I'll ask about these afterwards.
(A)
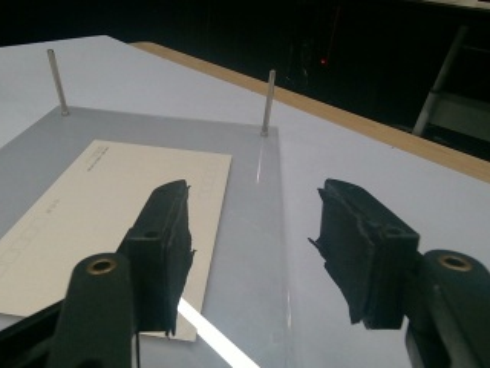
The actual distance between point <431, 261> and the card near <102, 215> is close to 21 cm.
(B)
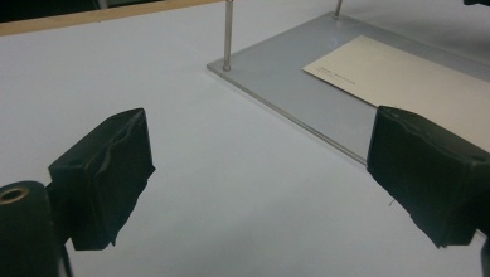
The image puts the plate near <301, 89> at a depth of 25 cm.
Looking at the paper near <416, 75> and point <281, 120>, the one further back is the paper near <416, 75>.
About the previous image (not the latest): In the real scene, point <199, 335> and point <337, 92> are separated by 182 cm, point to point.
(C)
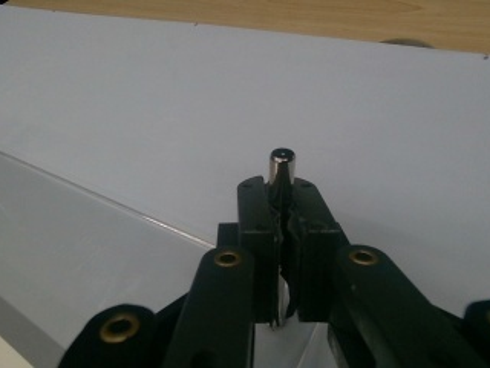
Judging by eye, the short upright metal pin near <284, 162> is 9 cm from the camera.
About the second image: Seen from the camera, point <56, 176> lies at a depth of 6 cm.
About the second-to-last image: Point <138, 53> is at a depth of 28 cm.
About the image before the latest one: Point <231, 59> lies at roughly 29 cm from the camera.
